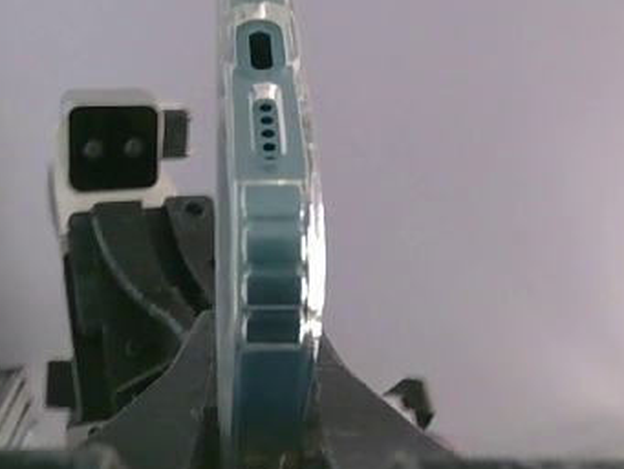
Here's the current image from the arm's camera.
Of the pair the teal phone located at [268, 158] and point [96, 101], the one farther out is point [96, 101].
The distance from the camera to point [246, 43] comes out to 0.100 m.
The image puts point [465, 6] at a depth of 0.844 m.
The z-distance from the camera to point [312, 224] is 0.083 m.
